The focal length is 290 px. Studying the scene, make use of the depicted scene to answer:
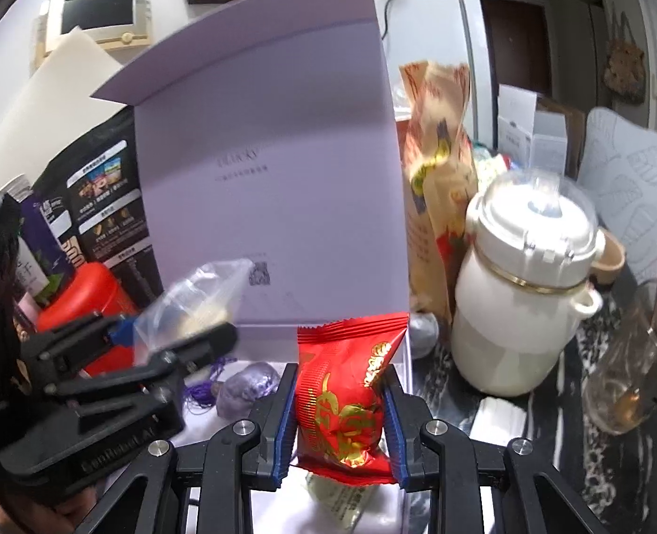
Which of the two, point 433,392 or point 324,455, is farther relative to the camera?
point 433,392

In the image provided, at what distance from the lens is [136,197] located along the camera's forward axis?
229 mm

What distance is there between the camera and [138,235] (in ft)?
0.796

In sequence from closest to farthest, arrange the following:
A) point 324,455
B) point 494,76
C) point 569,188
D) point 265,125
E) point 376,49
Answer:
point 324,455
point 569,188
point 376,49
point 265,125
point 494,76

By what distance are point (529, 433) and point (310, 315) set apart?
0.202m

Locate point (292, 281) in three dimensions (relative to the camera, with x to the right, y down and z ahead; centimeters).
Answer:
(-2.7, 1.1, 21.4)

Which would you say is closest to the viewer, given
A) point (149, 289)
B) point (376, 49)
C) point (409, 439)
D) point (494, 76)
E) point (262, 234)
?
point (409, 439)

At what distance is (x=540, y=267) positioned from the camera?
0.116m

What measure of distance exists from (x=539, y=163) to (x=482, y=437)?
53.6 cm

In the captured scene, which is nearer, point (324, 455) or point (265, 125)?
point (324, 455)

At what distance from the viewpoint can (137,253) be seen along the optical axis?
0.817 feet

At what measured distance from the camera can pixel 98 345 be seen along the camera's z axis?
0.131 metres

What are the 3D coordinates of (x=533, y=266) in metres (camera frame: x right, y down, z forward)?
(0.102, -0.003, 0.119)

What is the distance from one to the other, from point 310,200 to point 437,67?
0.125 metres

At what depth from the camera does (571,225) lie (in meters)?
0.112

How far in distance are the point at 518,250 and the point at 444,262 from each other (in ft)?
0.212

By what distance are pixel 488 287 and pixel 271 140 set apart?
169 mm

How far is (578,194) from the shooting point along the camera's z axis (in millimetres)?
124

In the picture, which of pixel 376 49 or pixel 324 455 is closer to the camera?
pixel 324 455

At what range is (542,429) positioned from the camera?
0.155 meters

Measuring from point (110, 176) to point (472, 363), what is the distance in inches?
14.16

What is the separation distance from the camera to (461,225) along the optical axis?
0.175 m

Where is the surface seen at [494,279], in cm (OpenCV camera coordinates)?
(9.3, 0.5, 14.5)
